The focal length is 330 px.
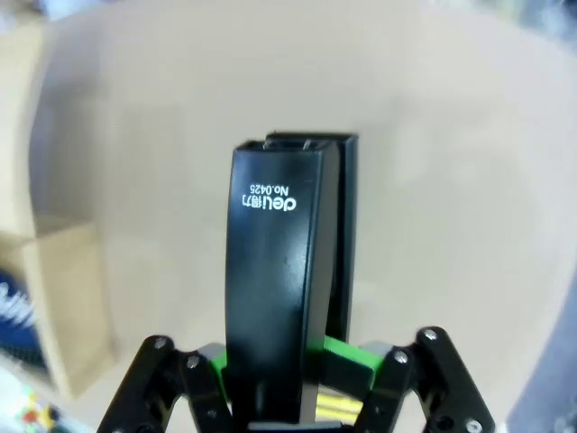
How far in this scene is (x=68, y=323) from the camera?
25.7cm

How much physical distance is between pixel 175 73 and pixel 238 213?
0.715ft

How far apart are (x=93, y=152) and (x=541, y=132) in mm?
413

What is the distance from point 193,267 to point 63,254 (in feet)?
0.414

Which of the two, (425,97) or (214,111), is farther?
(214,111)

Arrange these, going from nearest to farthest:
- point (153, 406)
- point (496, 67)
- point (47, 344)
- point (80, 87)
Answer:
1. point (153, 406)
2. point (496, 67)
3. point (47, 344)
4. point (80, 87)

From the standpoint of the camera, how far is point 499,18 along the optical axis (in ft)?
0.654

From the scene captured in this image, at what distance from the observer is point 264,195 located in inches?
3.45

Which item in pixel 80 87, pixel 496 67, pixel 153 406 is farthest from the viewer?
pixel 80 87

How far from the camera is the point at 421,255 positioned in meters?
0.251

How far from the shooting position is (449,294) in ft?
0.831

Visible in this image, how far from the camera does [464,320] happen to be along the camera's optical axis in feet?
0.838

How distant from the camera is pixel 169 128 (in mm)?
261

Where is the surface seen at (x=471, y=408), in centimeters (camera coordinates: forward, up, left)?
(7.1, -5.2, -5.1)

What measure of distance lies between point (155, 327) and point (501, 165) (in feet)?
1.176

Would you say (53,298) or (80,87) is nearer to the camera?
(53,298)

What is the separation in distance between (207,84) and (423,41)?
0.581ft

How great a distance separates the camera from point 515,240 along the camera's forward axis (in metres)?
0.234

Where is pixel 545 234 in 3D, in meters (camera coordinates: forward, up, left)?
(0.227, -0.011, -0.229)

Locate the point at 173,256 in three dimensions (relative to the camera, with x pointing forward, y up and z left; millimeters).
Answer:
(286, -31, 106)

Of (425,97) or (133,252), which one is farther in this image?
(133,252)

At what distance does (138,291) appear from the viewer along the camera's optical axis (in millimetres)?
303

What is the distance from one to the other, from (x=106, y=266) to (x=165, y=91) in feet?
0.611
